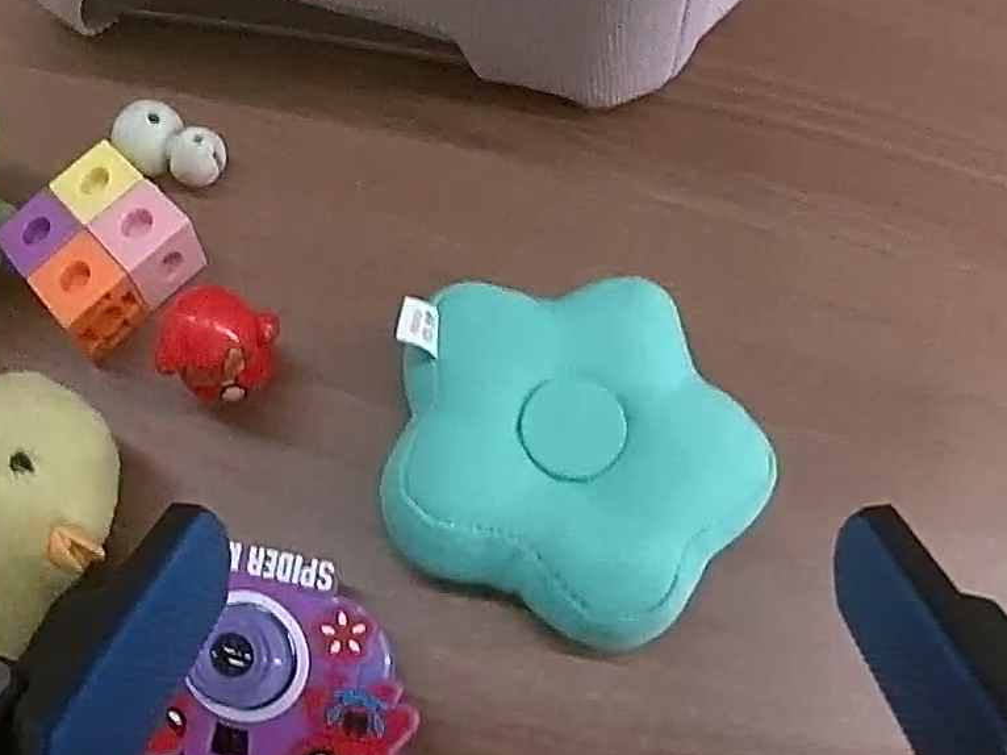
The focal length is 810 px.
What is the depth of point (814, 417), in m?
0.18
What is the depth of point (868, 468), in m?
0.18
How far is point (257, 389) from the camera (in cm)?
17.4
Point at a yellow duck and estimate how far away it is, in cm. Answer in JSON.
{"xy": [3, 517], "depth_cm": 11.7}
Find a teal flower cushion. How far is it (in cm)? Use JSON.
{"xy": [565, 464], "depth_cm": 14.7}
